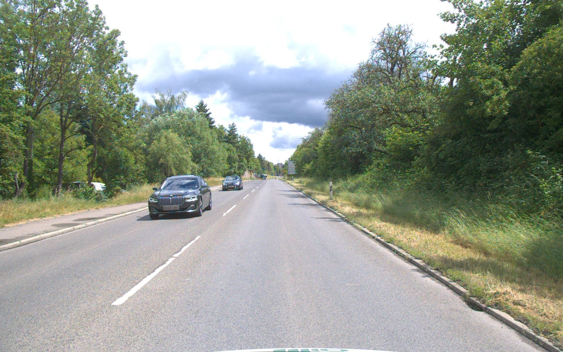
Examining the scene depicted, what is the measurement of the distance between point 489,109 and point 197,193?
414 inches

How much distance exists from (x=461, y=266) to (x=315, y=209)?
44.8 feet

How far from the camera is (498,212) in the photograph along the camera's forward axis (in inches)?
453

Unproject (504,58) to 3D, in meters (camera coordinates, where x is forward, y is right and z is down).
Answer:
(15.38, 7.10, -3.53)

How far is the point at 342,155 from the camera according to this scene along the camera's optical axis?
1889 inches

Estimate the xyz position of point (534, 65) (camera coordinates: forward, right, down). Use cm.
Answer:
(1307, 685, -284)

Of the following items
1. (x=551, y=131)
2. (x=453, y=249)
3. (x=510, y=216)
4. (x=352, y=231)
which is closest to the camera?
(x=453, y=249)

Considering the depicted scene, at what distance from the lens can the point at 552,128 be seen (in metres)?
13.4

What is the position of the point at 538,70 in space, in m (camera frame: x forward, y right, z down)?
(12.85, 6.86, -2.66)

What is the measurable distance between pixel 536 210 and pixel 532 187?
1.08 metres

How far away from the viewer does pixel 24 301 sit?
6.00 m

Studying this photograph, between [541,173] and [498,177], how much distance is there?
1561 millimetres

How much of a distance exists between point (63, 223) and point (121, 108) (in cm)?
1476

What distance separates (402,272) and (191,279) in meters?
3.32

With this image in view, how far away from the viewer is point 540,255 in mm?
8070

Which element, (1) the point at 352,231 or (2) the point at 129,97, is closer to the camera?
(1) the point at 352,231

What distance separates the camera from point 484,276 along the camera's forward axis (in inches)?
263

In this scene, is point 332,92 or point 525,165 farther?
point 332,92

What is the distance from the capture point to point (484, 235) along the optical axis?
10042mm

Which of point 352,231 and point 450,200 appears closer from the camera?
point 352,231

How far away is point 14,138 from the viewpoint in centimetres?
1967

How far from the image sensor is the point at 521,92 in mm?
13488

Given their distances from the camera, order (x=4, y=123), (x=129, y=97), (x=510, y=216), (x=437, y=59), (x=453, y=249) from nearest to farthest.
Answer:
(x=453, y=249)
(x=510, y=216)
(x=437, y=59)
(x=4, y=123)
(x=129, y=97)
